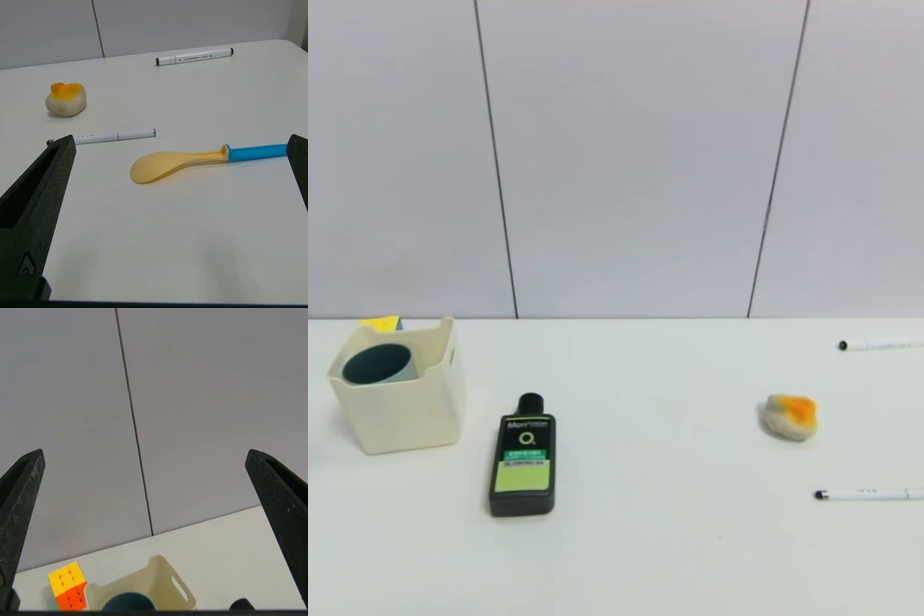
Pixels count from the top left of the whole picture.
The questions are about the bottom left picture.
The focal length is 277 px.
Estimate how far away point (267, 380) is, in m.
0.505
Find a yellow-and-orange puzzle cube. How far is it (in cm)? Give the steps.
Position in the image: (67, 586)
Edge pixels: (53, 594), (86, 582)
Size in pixels = sqrt((86 - 53)**2 + (594 - 582)**2) = 35 px
Real size ~ 5.5 cm
Depth = focal length * real size / size in pixels = 277 * 5.5 / 35 = 43.5 cm
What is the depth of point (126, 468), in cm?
52.9
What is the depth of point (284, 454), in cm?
58.7
